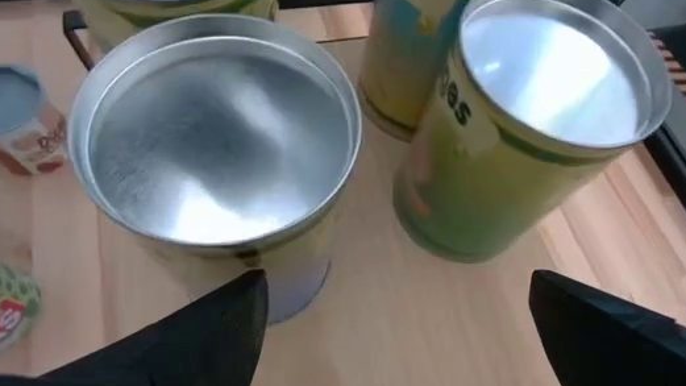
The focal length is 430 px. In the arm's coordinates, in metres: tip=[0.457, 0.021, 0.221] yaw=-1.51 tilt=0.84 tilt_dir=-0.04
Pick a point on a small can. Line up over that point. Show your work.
Small can: at (4, 116)
Going straight down, the gripper lands at: (369, 344)
Gap right in the image ~ -0.253 m
Gap up in the image ~ 0.168 m
Image right, in the arm's axes = (cos(yaw), sin(yaw)) = (cos(-1.51), sin(-1.51)) = (0.061, -0.998)
Image up, in the arm's axes = (-sin(yaw), cos(yaw)) = (0.998, 0.061)
Move = gap right * image right + gap up * image up = -0.253 * (0.061, -0.998) + 0.168 * (0.998, 0.061) = (0.152, 0.263) m
Target = tip + move = (0.457, 0.021) + (0.152, 0.263) = (0.609, 0.284) m
Length of the move = sqrt(0.152**2 + 0.263**2) = 0.304 m
Lined up already (within 0.02 m)? 0.304 >= 0.02, so no
